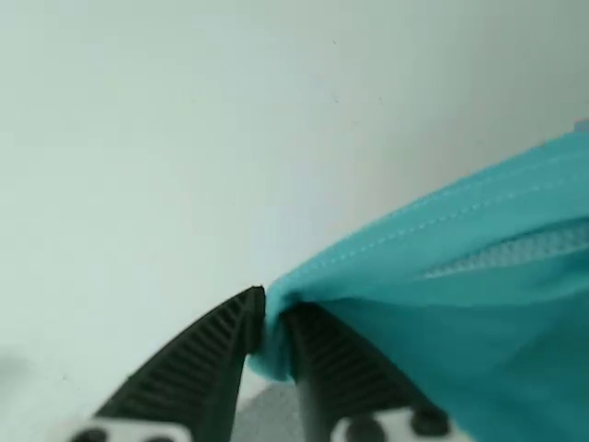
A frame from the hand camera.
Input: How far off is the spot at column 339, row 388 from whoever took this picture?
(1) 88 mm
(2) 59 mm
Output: 1
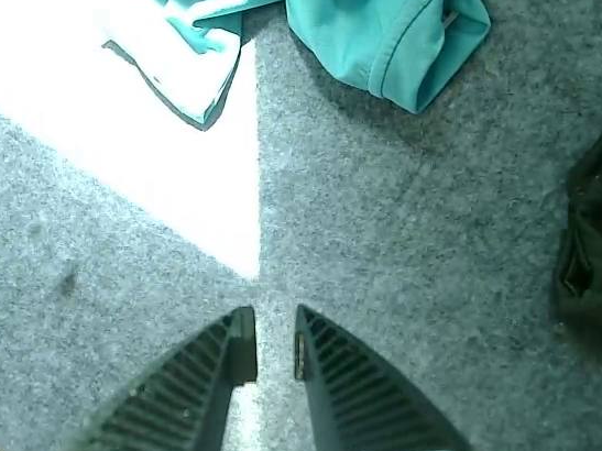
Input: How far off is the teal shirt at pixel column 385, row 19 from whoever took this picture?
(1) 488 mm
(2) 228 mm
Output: 2
